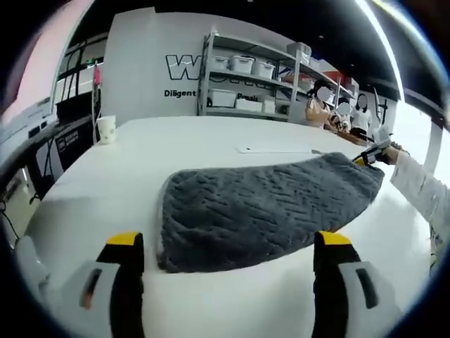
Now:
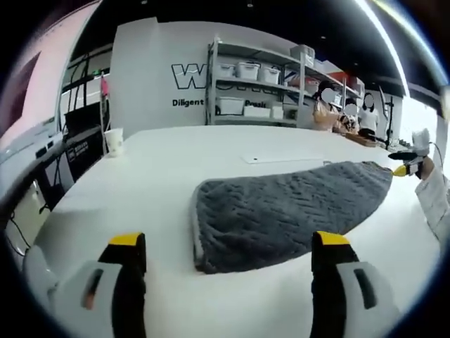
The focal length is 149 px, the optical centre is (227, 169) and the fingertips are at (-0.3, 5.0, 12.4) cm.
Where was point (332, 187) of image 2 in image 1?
[319, 183]
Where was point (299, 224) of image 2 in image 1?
[277, 222]
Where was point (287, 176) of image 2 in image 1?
[268, 169]
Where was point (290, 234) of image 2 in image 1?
[266, 233]
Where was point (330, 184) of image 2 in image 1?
[316, 179]
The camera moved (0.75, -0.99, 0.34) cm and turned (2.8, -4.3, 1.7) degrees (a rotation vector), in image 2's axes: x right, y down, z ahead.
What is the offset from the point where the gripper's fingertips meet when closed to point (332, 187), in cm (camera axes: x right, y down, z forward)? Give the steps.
In image 1: (319, 183)
Lens distortion: too large to triangulate
Estimated depth ≈ 23.7 cm
Right of the camera ≈ 20.6 cm
Down from the camera ≈ 3.6 cm
Offset = (right, down, depth) − fingertips = (20.6, 3.6, 23.7) − (-0.3, 5.0, 12.4) = (20.9, -1.4, 11.3) cm
Between the fingers? no
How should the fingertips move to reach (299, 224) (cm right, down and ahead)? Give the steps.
In image 1: (277, 222)
Lens distortion: too large to triangulate
Estimated depth ≈ 16.1 cm
Right of the camera ≈ 9.0 cm
Down from the camera ≈ 6.8 cm
Offset = (right, down, depth) − fingertips = (9.0, 6.8, 16.1) − (-0.3, 5.0, 12.4) = (9.3, 1.8, 3.7) cm
Between the fingers? no
